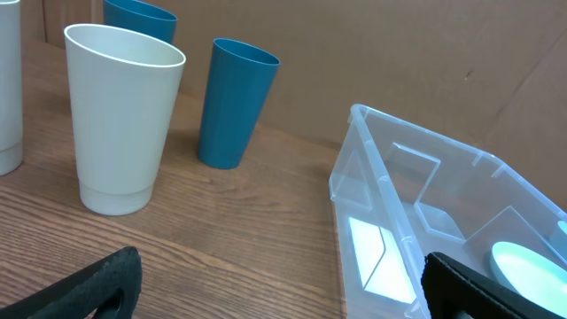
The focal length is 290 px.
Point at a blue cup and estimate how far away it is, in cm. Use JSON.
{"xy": [243, 70], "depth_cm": 34.0}
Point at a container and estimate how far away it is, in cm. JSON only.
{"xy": [430, 196], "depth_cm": 51.4}
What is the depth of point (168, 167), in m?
0.385
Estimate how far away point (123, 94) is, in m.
0.216
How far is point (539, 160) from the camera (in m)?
0.599
